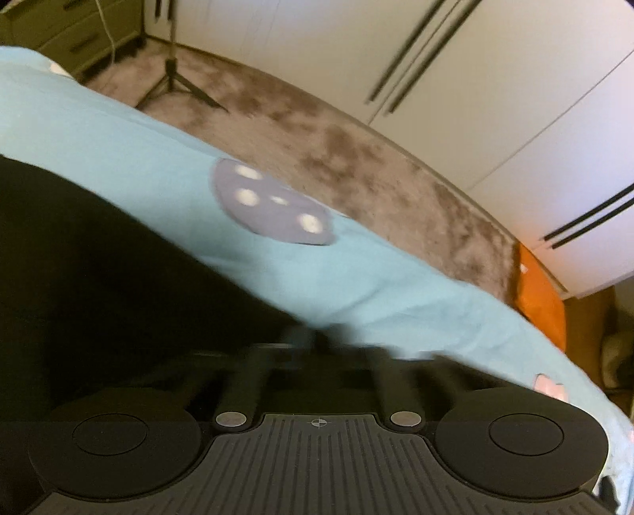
How far does point (x=167, y=102) lie from the point of view of this shot? around 0.650 metres
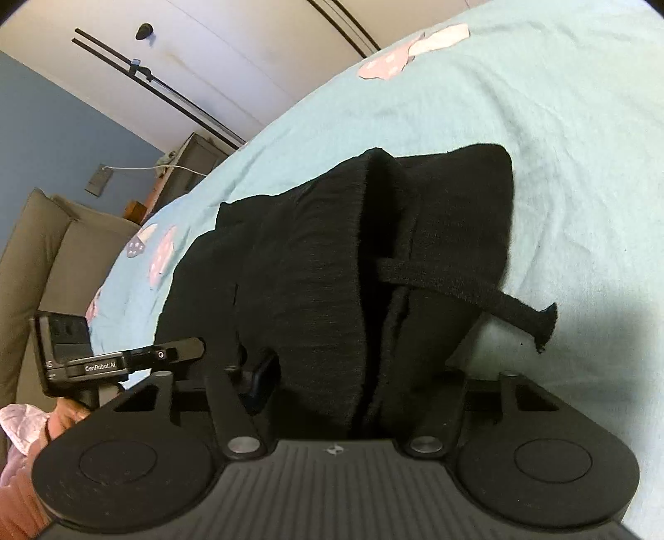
How far does point (x=511, y=257) lie from the point of view of this shot? around 0.114 metres
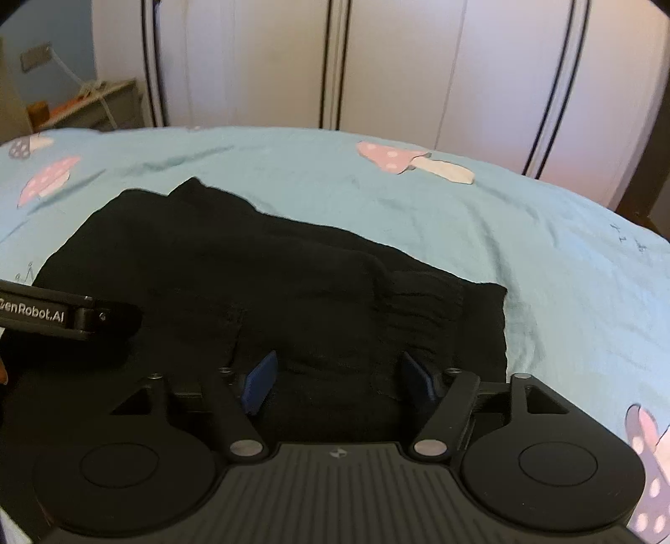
How far does point (x=392, y=99) lie from the point of view of this shot? around 0.929 metres
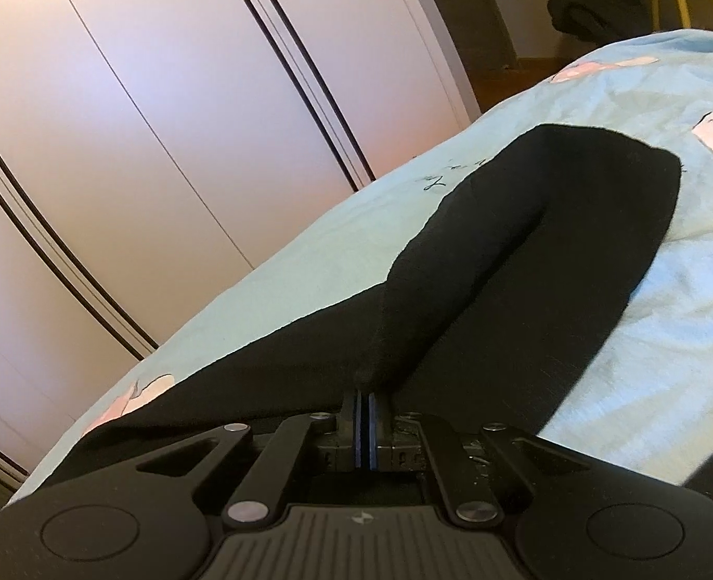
How far does point (x=230, y=330) lie from the point of view of this shot? around 0.255 metres
